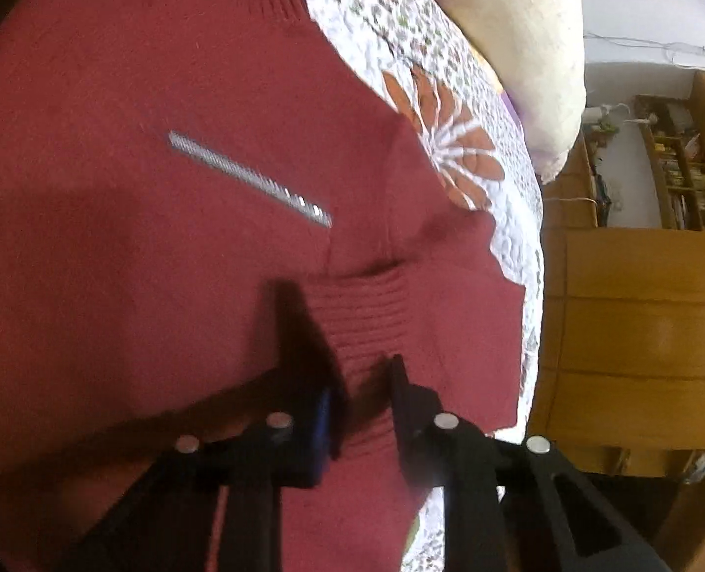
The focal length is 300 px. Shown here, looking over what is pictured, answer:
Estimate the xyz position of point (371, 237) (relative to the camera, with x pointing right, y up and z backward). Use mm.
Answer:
(10, 26, -159)

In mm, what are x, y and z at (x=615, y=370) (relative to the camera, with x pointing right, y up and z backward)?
(1253, -397, -989)

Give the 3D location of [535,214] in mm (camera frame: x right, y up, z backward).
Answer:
(376, 150, -530)

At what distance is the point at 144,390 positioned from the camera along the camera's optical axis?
0.083 metres

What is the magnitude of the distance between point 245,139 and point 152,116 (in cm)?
4.3

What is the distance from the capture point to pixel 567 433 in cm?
109.4

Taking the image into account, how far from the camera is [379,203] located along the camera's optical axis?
164 mm

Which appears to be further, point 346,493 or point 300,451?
point 346,493

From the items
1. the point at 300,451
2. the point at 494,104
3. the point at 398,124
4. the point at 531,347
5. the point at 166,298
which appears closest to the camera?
the point at 300,451

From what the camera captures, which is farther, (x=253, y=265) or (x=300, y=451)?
(x=253, y=265)

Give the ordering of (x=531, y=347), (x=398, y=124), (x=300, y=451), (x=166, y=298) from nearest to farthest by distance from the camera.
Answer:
(x=300, y=451) → (x=166, y=298) → (x=398, y=124) → (x=531, y=347)

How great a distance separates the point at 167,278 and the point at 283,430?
0.212ft

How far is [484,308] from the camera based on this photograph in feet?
0.711

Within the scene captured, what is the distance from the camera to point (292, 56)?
0.413ft

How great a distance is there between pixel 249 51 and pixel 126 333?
13.6cm

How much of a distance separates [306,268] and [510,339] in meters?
0.210

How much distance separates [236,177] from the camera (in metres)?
0.111

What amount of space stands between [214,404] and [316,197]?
3.99 inches

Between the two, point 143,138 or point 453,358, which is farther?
point 453,358

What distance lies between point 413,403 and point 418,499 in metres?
0.150

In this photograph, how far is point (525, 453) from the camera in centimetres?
6.3

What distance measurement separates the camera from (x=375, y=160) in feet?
0.540

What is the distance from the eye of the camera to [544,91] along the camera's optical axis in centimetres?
38.8
